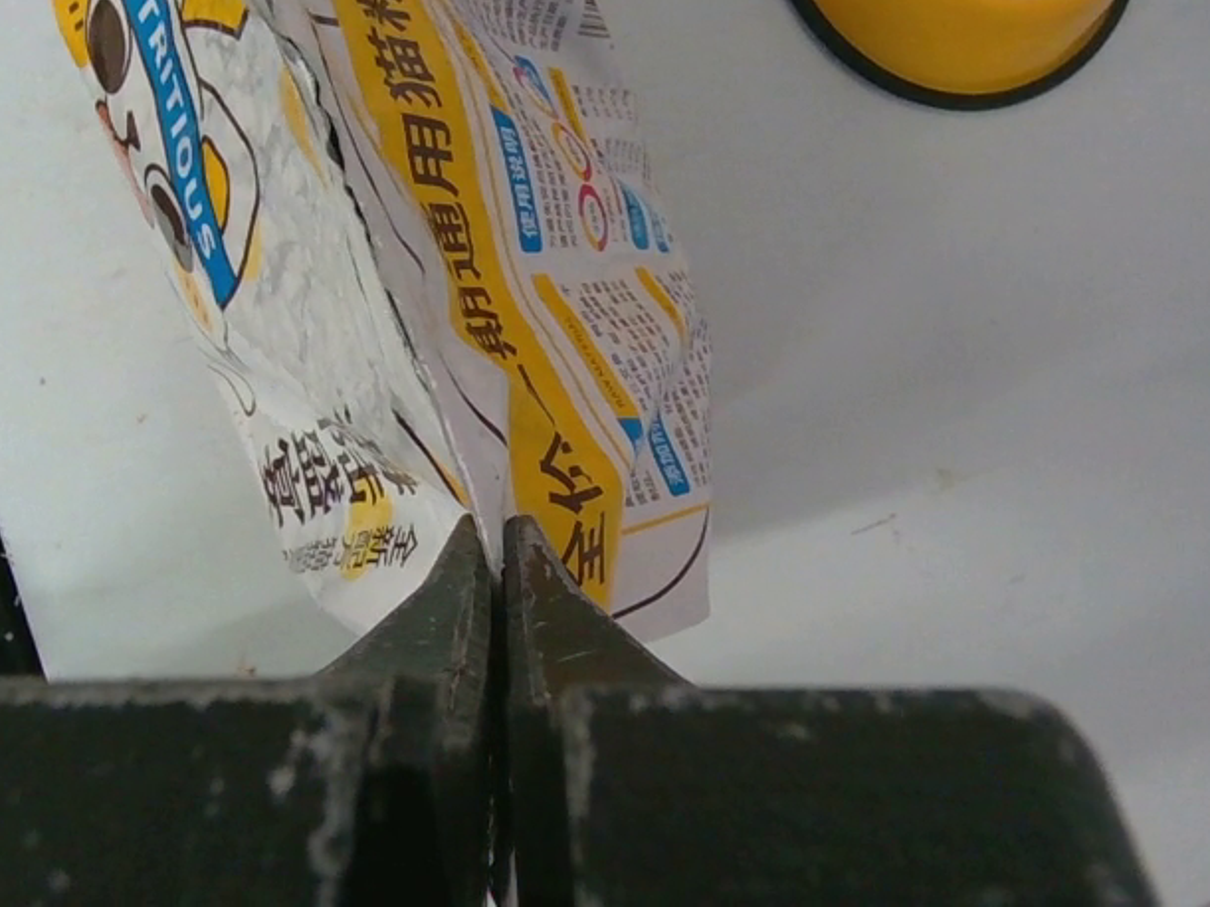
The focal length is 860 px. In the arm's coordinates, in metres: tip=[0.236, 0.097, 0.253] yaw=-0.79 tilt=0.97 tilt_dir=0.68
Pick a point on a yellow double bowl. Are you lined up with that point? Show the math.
Yellow double bowl: pixel (965, 40)
Spot straight below the gripper: (428, 514)
Offset right in the image: about 0.261 m
Offset up in the image: about 0.227 m
Image right, in the arm's axes = (cos(yaw), sin(yaw)) = (cos(-0.79), sin(-0.79)) = (0.704, -0.710)
Image up, in the arm's axes = (-sin(yaw), cos(yaw)) = (0.710, 0.704)
Move = offset right * image right + offset up * image up = 0.261 * (0.704, -0.710) + 0.227 * (0.710, 0.704) = (0.345, -0.026) m
Goal = tip + move = (0.236, 0.097) + (0.345, -0.026) = (0.581, 0.071) m
Distance to move = sqrt(0.345^2 + (-0.026)^2) = 0.346 m
Lined up (within 0.02 m)? 0.346 >= 0.02, so no
